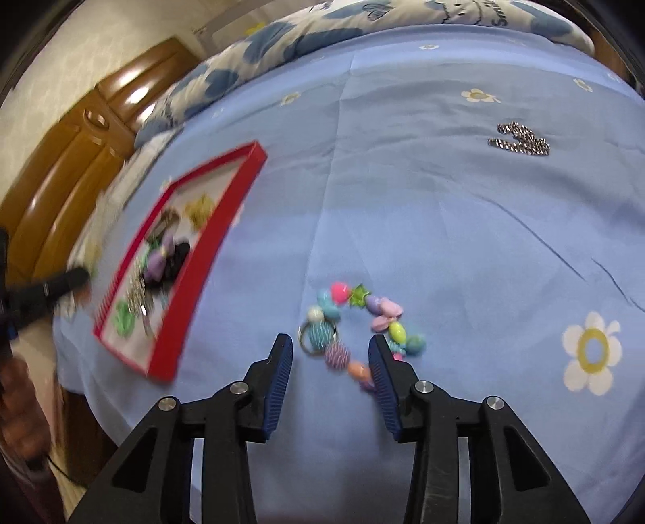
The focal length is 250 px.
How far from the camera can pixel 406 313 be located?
0.13 metres

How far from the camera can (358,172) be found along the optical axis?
0.20 metres

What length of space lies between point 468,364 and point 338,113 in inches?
12.13

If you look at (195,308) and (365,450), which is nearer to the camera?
(365,450)

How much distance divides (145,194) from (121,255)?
0.21 meters

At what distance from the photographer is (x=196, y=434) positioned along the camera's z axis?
63mm

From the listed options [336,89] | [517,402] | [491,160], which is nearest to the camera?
[517,402]

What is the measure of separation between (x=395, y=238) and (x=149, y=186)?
0.66 meters

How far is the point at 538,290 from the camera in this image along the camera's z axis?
0.324ft

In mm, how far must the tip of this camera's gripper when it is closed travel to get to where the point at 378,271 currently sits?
52

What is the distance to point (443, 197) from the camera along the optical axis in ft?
0.51

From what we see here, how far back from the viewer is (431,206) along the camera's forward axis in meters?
0.15

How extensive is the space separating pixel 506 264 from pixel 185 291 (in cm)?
22.9

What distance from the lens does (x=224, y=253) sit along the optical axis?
0.703 feet

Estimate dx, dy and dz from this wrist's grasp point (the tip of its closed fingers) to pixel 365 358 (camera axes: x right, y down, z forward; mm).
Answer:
(18, 6, -7)

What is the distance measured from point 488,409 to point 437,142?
0.21 m

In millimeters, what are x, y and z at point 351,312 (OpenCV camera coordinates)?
(13, 20, 139)

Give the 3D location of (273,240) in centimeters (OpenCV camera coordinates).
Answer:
(-4.4, -2.9, 19.6)

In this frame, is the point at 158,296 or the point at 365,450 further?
the point at 158,296

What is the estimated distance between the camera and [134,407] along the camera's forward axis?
0.16 metres

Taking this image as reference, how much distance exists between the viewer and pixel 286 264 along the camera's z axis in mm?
178

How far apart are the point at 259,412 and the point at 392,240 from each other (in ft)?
0.41

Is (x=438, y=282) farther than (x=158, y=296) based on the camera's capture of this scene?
No

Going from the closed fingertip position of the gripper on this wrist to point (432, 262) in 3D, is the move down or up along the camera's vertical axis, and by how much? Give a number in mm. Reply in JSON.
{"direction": "up", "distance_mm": 45}

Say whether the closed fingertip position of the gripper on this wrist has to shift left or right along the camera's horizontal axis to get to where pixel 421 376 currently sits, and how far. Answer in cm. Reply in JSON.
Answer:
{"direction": "right", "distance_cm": 4.4}

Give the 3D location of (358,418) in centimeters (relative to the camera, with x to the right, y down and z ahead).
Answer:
(1.5, 7.0, 10.8)

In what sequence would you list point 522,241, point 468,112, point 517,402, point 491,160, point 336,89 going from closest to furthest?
point 517,402
point 522,241
point 491,160
point 468,112
point 336,89
